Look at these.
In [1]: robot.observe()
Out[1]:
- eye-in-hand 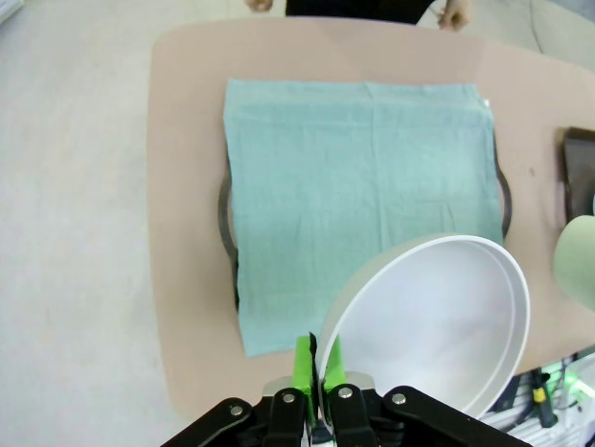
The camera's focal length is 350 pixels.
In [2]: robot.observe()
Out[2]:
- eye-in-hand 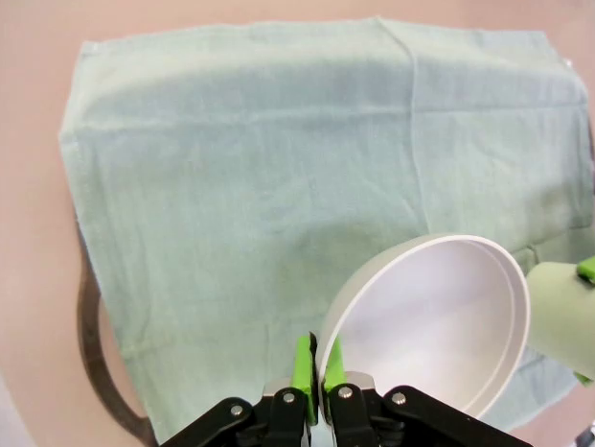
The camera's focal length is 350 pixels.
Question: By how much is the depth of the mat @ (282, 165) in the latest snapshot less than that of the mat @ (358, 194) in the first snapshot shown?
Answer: 28.1 cm.

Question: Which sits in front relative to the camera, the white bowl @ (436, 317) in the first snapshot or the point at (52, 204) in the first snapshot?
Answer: The white bowl @ (436, 317) in the first snapshot.

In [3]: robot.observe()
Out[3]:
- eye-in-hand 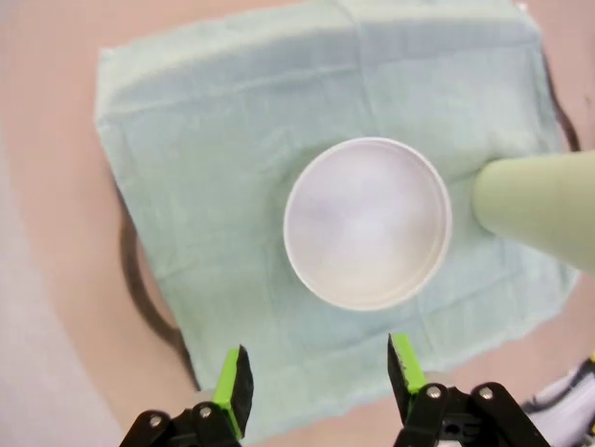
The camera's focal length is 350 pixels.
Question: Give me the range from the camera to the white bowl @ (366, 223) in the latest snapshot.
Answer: 26.3 cm.

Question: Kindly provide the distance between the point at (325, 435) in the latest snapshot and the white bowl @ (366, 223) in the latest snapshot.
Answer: 22.7 cm.

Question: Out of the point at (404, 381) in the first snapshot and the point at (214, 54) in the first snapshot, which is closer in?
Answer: The point at (404, 381) in the first snapshot.

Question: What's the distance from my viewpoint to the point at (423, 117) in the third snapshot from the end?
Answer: 49.5 cm.

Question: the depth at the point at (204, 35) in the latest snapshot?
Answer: 22.1 cm.

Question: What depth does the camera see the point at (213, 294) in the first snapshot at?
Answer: 44.7 cm.

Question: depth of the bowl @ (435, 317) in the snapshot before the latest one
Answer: 17.1 cm.

